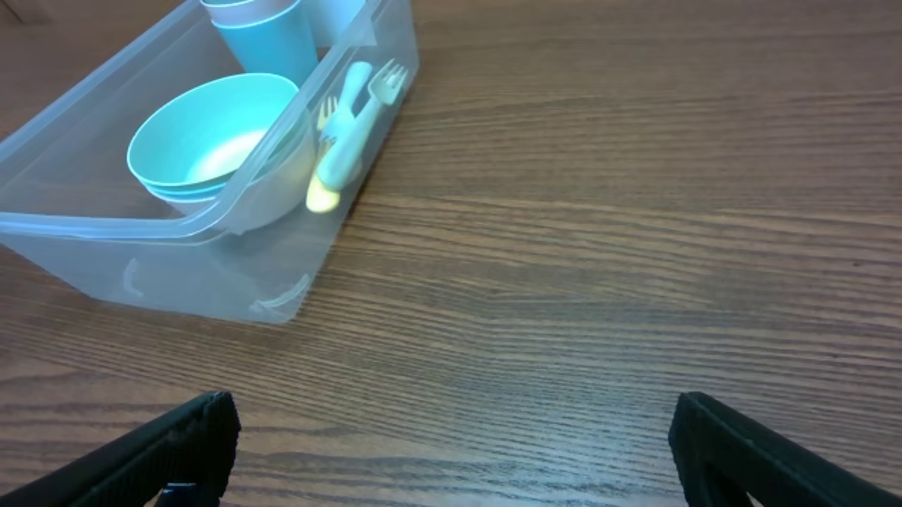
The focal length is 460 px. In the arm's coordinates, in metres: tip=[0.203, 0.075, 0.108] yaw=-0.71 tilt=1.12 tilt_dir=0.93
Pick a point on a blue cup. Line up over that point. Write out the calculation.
Blue cup: at (261, 26)
Spot straight below the gripper: below the image
Error right in the image ~ -0.156 m
Error up in the image ~ 0.329 m
Image right, in the arm's axes = (cos(yaw), sin(yaw)) = (cos(-0.71), sin(-0.71)) = (0.758, -0.652)
Image up, in the arm's axes = (-sin(yaw), cos(yaw)) = (0.652, 0.758)
Move = error right * image right + error up * image up = -0.156 * (0.758, -0.652) + 0.329 * (0.652, 0.758) = (0.096, 0.351) m
Goal = tip + move = (0.203, 0.075) + (0.096, 0.351) = (0.299, 0.426) m
Length of the move = sqrt(0.096**2 + 0.351**2) = 0.364 m
Lined up already (within 0.02 m)? 0.364 >= 0.02, so no
